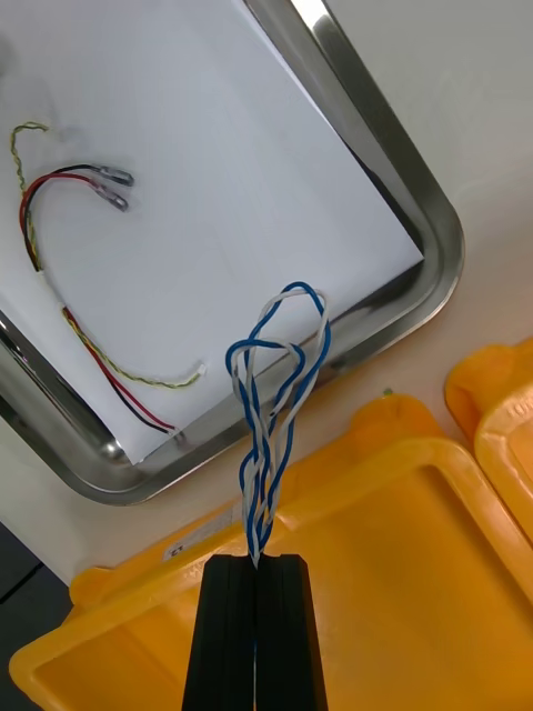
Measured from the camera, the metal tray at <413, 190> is 19.4 cm away.
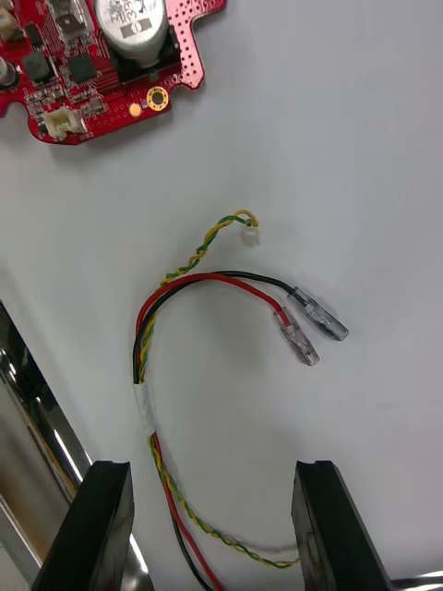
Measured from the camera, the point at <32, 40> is 9.3 cm away.
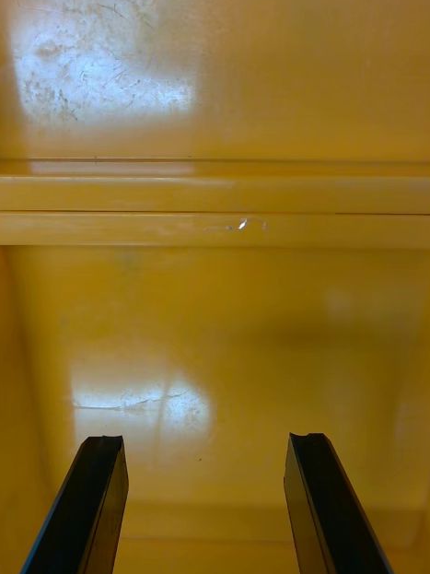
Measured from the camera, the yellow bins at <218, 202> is 15.0 cm away.
